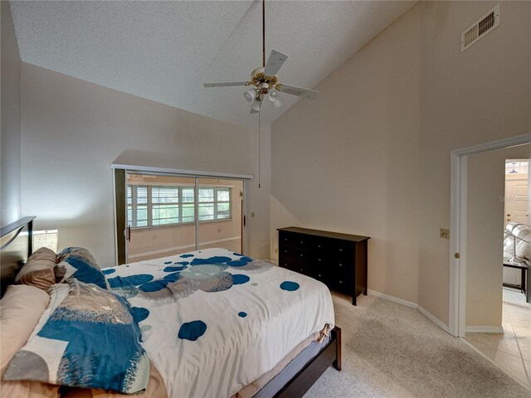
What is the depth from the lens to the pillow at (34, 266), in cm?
121.3
